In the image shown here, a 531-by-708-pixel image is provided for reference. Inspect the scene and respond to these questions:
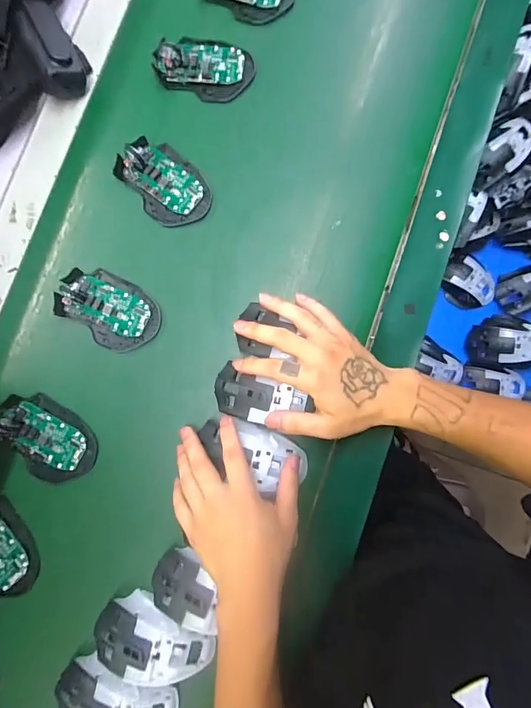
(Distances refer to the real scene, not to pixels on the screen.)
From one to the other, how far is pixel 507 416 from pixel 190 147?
1.466 feet

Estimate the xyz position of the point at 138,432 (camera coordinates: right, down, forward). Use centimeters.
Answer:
(-17.3, 10.7, 52.6)

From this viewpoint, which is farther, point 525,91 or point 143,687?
point 525,91

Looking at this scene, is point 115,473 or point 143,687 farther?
point 115,473

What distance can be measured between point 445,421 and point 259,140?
394 mm

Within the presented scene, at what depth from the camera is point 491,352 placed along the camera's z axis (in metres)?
0.598

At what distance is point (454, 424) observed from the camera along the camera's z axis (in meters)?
0.342

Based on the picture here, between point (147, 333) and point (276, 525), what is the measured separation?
9.37 inches

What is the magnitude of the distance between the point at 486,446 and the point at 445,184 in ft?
0.923

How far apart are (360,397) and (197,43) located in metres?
0.450

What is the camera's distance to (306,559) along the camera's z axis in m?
0.384

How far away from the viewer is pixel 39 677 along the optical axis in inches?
15.05

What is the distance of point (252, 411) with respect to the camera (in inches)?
14.98

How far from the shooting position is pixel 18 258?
44.2 cm

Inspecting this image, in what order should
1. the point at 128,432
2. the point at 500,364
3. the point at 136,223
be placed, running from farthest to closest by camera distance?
1. the point at 500,364
2. the point at 128,432
3. the point at 136,223

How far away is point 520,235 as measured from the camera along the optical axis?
61.6cm

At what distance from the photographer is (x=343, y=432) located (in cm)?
35.4

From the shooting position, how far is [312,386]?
0.350 metres

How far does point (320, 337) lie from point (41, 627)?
1.339 ft

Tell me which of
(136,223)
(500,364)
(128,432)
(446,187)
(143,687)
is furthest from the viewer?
(500,364)

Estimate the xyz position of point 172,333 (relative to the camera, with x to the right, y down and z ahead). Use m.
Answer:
(-0.133, -0.030, 0.553)

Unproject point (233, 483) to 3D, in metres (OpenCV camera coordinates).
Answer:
(-0.029, 0.115, 0.344)

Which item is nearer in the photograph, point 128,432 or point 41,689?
point 41,689
